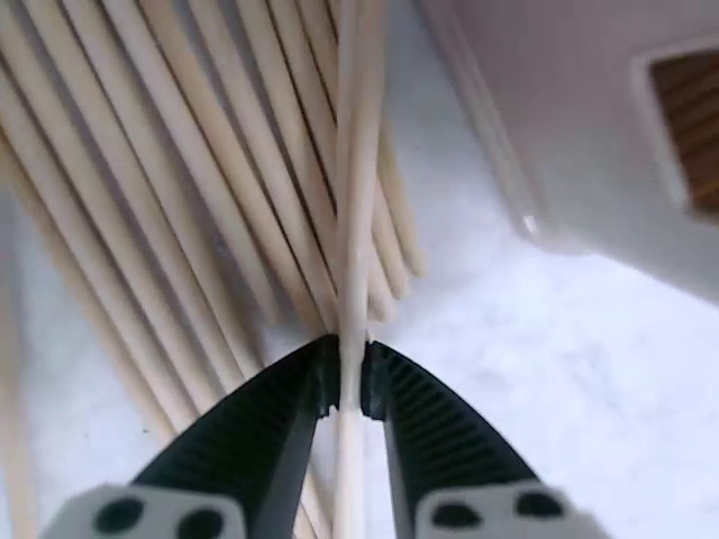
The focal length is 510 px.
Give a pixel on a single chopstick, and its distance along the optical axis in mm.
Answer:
(356,202), 116 mm

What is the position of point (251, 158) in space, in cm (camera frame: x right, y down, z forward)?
(-2.6, -2.5, 11.3)

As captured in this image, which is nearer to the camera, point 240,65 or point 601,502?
point 240,65

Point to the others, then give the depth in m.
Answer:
(208, 177), 0.109 m

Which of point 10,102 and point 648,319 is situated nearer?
point 10,102

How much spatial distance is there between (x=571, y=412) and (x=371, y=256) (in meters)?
0.081

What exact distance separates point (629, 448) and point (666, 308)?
4.7 cm

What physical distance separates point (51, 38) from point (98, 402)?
0.083 metres

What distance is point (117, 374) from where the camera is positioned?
0.125 meters

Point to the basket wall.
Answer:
(584, 125)

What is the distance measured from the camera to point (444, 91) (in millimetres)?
119

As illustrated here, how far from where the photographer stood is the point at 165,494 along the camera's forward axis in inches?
2.96

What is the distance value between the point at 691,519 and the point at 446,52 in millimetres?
177

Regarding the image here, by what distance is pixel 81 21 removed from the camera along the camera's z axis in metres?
0.097

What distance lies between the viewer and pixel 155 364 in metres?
0.125

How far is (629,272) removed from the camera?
0.466 feet

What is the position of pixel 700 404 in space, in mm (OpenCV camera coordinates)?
(105, 43, 161)

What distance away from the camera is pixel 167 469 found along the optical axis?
0.275 feet

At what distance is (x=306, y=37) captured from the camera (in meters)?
0.107
